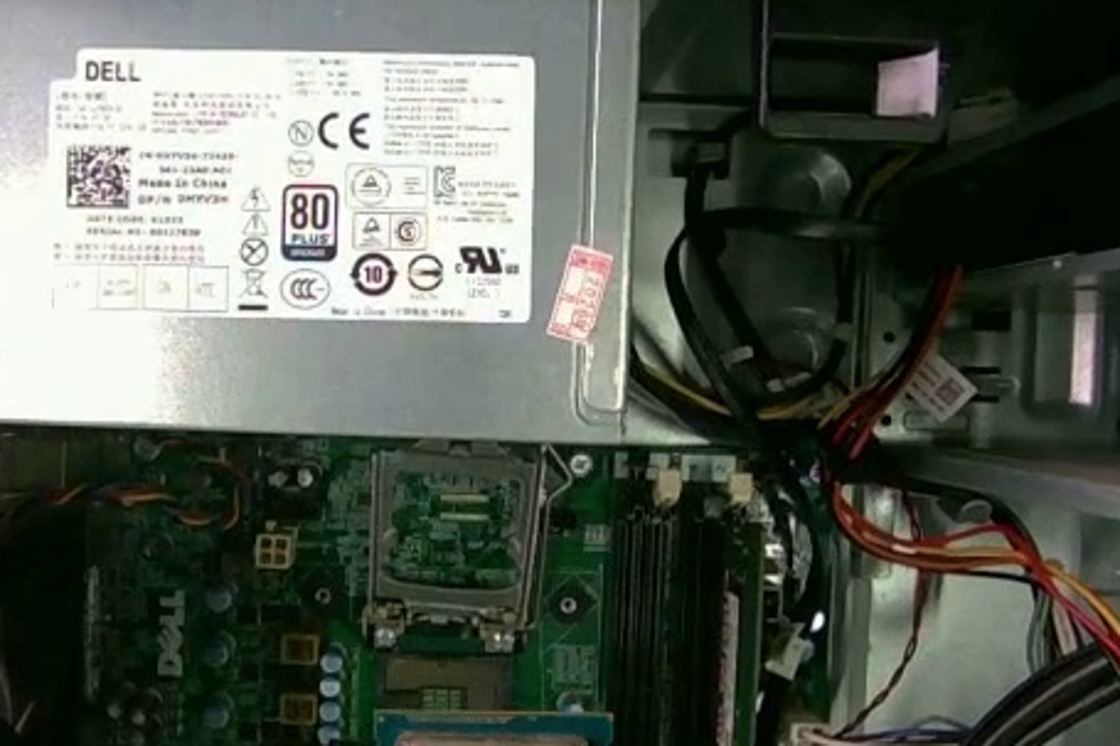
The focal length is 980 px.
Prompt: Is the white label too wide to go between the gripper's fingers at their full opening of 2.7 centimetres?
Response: Yes

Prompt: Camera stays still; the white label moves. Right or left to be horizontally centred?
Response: right

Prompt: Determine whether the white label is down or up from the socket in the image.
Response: up

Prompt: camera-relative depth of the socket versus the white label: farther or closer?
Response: farther

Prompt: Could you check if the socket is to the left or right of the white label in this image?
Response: right

